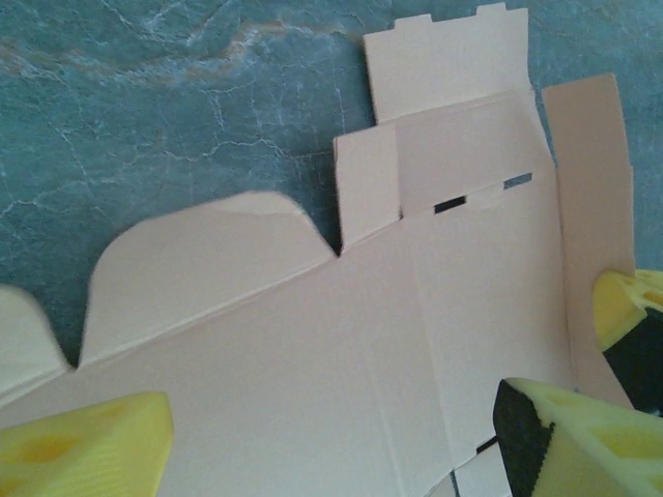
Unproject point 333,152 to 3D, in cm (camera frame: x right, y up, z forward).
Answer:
(0.3, 4.3, 18.1)

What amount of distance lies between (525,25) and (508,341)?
7.39 inches

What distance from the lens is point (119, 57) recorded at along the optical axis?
0.134m

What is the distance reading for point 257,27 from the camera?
6.29 inches

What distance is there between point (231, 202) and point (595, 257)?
19.7 cm

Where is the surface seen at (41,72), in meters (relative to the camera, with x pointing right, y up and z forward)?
(-0.087, 0.054, 0.123)

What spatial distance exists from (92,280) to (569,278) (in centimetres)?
24.8

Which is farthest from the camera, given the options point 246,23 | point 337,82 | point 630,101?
point 630,101

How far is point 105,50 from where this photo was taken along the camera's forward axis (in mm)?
132

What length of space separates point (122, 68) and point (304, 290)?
0.104 m

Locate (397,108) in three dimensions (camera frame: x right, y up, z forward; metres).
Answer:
(0.034, 0.068, 0.197)

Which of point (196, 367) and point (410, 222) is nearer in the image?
point (196, 367)

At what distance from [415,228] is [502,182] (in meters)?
0.062

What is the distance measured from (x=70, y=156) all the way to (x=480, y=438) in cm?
24.6

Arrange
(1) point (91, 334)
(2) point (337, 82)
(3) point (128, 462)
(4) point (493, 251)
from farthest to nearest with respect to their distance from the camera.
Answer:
1. (4) point (493, 251)
2. (2) point (337, 82)
3. (1) point (91, 334)
4. (3) point (128, 462)

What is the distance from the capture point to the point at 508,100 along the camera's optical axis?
0.732ft

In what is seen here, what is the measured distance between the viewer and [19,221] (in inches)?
4.78

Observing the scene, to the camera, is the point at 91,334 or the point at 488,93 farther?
the point at 488,93

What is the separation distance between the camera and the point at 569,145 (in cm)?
21.4

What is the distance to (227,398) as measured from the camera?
0.513 ft

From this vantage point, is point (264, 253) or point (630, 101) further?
point (630, 101)

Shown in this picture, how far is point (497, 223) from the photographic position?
8.90 inches

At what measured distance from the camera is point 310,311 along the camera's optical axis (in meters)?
0.174
